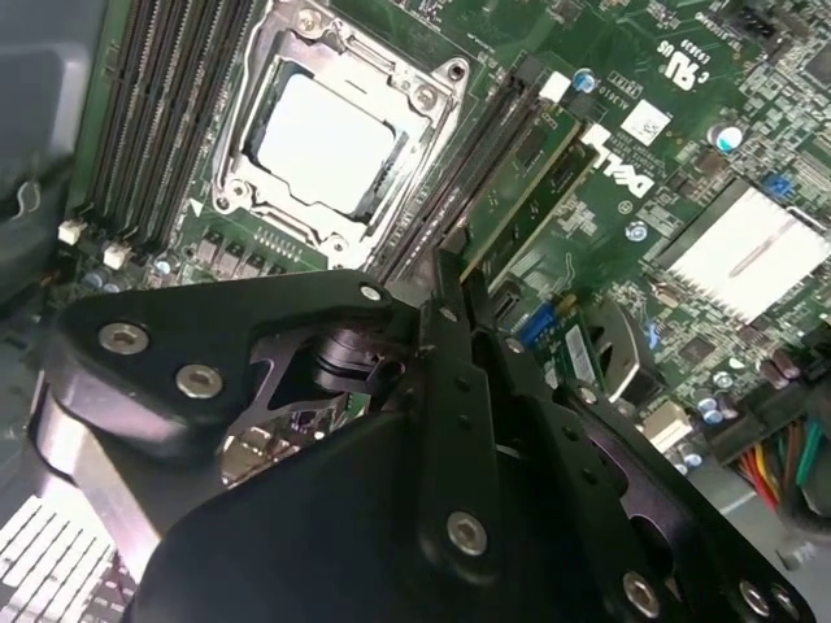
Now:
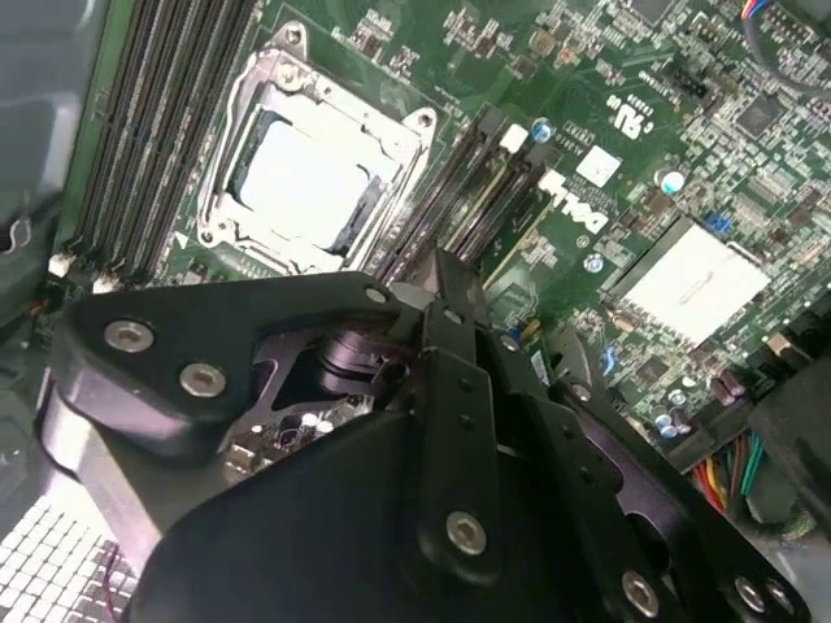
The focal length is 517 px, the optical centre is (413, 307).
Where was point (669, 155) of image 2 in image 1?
[725, 109]
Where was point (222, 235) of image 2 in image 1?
[239, 201]
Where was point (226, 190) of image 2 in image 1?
[242, 151]
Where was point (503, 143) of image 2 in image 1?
[542, 93]
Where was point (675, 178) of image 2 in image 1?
[732, 134]
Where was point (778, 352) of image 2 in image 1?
out of view
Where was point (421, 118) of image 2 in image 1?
[452, 69]
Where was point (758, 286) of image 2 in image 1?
[820, 257]
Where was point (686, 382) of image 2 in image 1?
[733, 363]
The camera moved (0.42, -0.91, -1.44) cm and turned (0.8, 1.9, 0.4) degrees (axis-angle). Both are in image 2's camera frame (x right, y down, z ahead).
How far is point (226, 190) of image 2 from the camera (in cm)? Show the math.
In image 1: (242, 151)
Lens distortion: small
Corrected for the turn = (242, 151) rotated by (-0.8, -1.9, -0.4) degrees = (222, 158)
Parallax in y = 158 − 190 = -32 px
Pixels from centre = 158 − 307 = -149 px
Depth = (focal length × move down − pixels from centre × move ahead) ÷ parallax = (517 × (-0.91) − (-149) × (-1.44)) ÷ (-32) = (-470.47 − 214.56) ÷ (-32) = -685.03 ÷ (-32) = 21.4 cm
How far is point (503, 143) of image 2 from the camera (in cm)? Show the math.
In image 1: (542, 93)
Lens distortion: small
Corrected for the turn = (542, 93) rotated by (-0.8, -1.9, -0.4) degrees = (522, 102)
Parallax in y = 102 − 143 = -41 px
Pixels from centre = 102 − 307 = -205 px
Depth = (focal length × move down − pixels from centre × move ahead) ÷ parallax = (517 × (-0.91) − (-205) × (-1.44)) ÷ (-41) = (-470.47 − 295.2) ÷ (-41) = -765.67 ÷ (-41) = 18.7 cm
